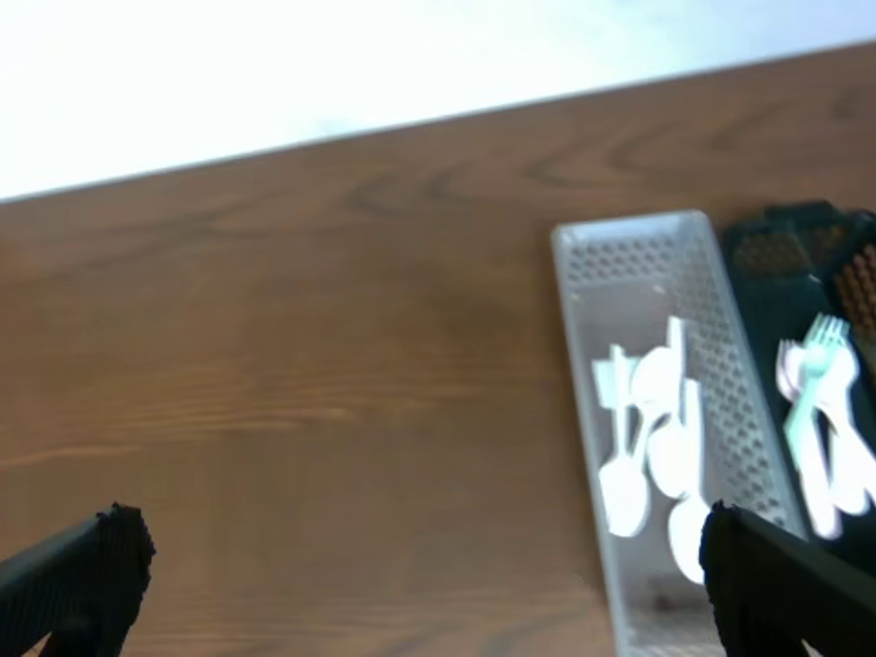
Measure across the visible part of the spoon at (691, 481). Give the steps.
True span ≈ 15.4 cm
Endpoints: (684, 573), (699, 389)
Apparent span = √((699 - 684)² + (573 - 389)²) = 185 px
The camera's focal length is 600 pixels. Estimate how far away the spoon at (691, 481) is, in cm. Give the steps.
Distance = focal length · true span / apparent span = 600 · 15.4 / 185 = 49.9 cm
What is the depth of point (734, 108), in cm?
65.5
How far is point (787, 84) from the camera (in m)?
0.66
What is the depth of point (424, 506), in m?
0.51
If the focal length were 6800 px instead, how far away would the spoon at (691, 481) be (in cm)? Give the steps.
Distance = focal length · true span / apparent span = 6800 · 15.4 / 185 = 566.1 cm
